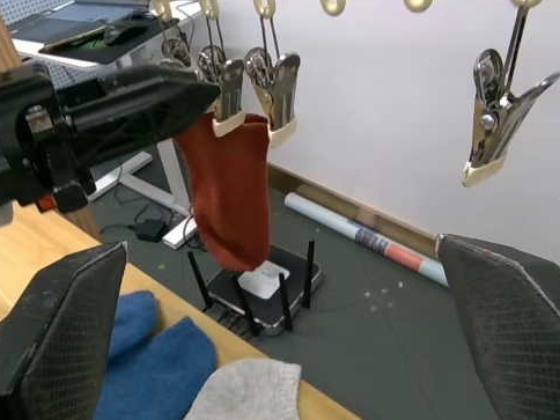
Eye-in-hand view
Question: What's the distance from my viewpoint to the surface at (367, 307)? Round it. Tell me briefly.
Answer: About 115 cm from the camera.

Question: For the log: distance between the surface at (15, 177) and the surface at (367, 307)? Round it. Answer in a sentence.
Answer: My estimate is 105 cm.

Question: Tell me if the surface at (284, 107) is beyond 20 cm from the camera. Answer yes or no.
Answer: yes

